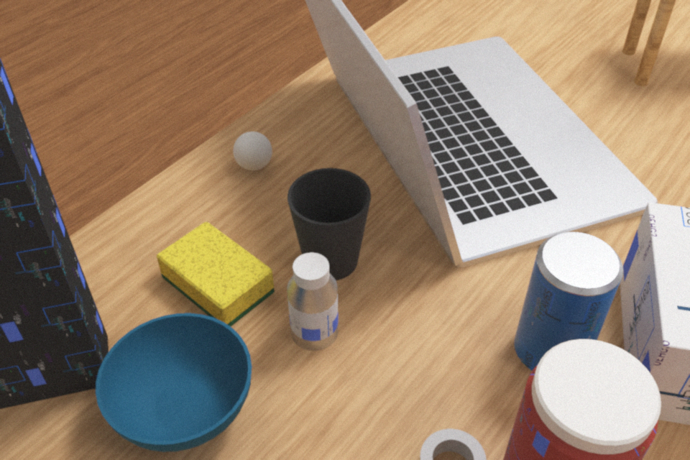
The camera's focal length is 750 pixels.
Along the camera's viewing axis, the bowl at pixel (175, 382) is 0.647 metres out.
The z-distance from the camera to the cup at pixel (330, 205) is 0.736 metres.
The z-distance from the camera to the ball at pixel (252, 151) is 0.814 metres.
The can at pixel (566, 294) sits 0.571 metres from the camera.
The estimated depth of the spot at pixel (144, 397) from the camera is 0.635 metres.
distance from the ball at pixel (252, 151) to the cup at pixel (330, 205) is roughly 0.131 metres
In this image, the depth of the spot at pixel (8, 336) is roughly 0.574 metres.
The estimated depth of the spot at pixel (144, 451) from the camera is 0.607 metres.
